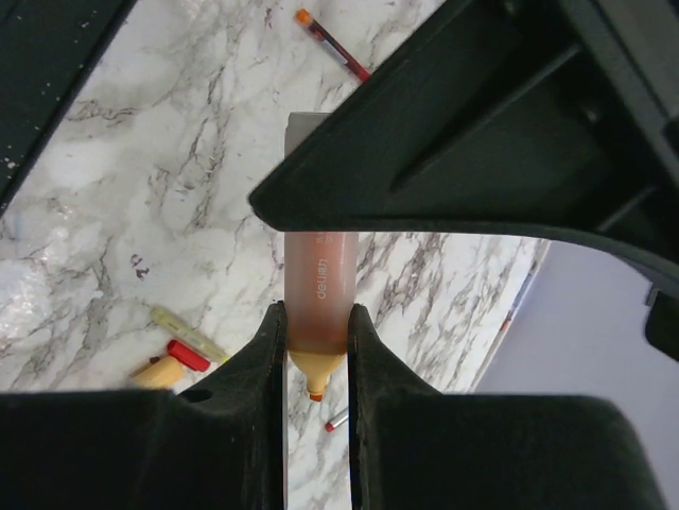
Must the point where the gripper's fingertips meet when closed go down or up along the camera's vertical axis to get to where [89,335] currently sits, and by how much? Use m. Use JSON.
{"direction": "down", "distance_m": 0.038}

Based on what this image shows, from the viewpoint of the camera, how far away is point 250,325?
397 millimetres

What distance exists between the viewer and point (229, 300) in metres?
0.374

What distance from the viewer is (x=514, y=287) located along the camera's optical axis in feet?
2.416

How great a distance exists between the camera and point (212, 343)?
0.374m

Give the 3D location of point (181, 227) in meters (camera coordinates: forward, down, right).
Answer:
(0.328, -0.024, -0.127)

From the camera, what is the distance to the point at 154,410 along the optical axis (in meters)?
0.037

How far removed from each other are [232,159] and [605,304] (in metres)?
0.668

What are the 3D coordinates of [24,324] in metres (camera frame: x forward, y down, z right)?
(0.279, 0.045, -0.216)

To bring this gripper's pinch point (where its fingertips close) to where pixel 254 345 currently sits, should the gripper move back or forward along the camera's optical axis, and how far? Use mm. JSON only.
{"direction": "back", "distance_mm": 47}

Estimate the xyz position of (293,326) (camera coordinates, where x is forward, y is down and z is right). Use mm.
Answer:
(117, 19, -14)

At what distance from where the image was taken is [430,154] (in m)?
0.100

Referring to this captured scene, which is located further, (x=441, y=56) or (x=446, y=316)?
(x=446, y=316)

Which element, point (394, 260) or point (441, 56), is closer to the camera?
point (441, 56)

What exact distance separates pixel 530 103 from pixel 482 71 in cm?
1.4

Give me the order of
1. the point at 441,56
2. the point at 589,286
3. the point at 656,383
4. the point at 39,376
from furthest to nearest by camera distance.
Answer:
the point at 589,286
the point at 656,383
the point at 39,376
the point at 441,56

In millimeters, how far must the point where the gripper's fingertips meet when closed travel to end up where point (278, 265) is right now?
255

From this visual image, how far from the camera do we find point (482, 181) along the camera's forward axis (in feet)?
0.335

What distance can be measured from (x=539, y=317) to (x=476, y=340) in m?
0.149

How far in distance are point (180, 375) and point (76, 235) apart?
0.457ft

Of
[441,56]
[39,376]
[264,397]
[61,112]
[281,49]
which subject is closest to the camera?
[264,397]

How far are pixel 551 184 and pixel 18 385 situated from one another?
35.0 centimetres

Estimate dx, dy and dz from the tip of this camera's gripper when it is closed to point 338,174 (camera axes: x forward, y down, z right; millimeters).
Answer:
(-47, -40, 5)

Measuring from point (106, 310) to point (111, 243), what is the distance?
52 mm

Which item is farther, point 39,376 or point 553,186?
point 39,376

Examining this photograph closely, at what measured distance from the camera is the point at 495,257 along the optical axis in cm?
66.2

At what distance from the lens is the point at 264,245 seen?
1.253 ft
